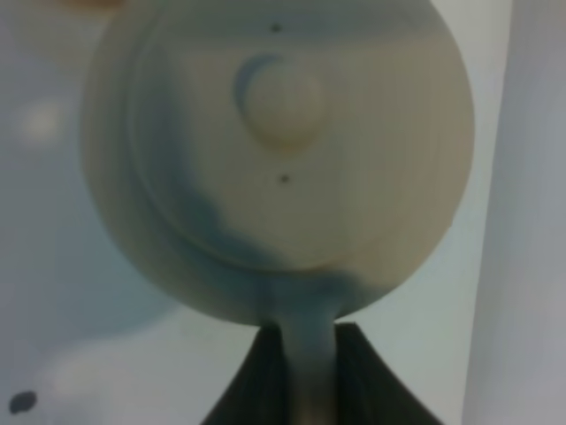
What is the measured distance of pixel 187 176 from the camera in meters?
0.162

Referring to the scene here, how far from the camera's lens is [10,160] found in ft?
0.514

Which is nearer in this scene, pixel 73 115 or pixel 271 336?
pixel 271 336

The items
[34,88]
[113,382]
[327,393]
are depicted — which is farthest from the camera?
[113,382]

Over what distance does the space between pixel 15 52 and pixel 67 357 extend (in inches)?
4.01

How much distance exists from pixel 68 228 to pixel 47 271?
0.015 metres

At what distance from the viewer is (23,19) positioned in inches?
5.86

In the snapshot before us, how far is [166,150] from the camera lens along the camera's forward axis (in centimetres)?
16.2

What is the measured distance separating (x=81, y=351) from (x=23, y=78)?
95 mm

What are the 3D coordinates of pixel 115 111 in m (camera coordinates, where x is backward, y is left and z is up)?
(-0.165, 0.052, 0.031)

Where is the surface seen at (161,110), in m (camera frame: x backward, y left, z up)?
(-0.162, 0.037, 0.031)

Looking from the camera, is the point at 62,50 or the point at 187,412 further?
the point at 187,412

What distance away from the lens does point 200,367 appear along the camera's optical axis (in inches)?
9.42

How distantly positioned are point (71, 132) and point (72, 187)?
0.057ft

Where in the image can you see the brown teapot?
(283, 158)

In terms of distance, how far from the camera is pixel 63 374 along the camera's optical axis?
0.190 metres

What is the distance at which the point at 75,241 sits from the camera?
0.178 metres

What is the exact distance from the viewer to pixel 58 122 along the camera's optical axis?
164 mm
